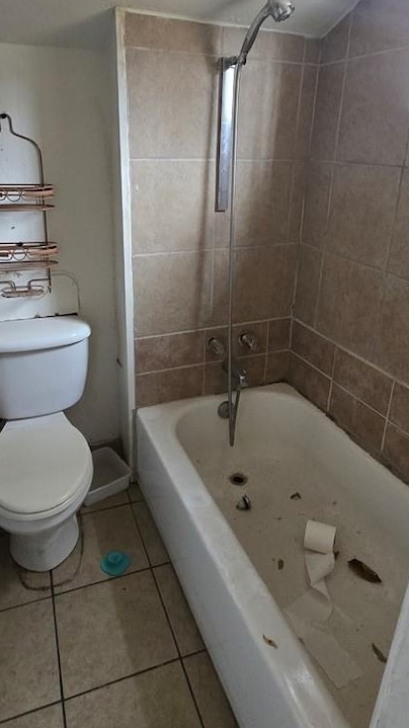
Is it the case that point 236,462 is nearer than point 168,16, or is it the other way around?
point 168,16

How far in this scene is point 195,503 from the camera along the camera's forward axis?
4.95ft

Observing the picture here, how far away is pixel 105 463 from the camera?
2.22m

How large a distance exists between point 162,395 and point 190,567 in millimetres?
687

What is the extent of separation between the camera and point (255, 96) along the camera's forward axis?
1.64 metres

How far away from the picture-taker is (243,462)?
2.08 metres

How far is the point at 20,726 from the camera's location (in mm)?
1343

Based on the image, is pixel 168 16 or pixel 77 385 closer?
pixel 168 16

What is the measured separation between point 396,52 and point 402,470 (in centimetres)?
130

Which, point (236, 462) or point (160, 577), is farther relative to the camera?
point (236, 462)

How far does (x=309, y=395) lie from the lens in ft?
6.76

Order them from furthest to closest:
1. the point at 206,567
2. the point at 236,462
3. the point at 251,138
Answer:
the point at 236,462 → the point at 251,138 → the point at 206,567

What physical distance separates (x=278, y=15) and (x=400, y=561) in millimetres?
1700

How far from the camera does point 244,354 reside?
2.08m

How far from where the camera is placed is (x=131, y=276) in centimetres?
174

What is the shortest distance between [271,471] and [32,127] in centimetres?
162

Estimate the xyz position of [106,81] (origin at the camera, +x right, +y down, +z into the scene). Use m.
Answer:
(-0.35, -1.03, 1.64)

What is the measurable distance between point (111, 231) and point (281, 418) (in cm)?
107

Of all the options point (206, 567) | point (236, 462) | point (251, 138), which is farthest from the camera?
point (236, 462)

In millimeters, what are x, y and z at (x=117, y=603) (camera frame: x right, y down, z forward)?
(-286, 782, 1653)

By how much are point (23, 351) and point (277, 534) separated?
3.69 ft

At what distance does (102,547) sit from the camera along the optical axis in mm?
1854

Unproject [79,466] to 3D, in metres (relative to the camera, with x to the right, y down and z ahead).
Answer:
(-0.42, 0.33, 1.62)
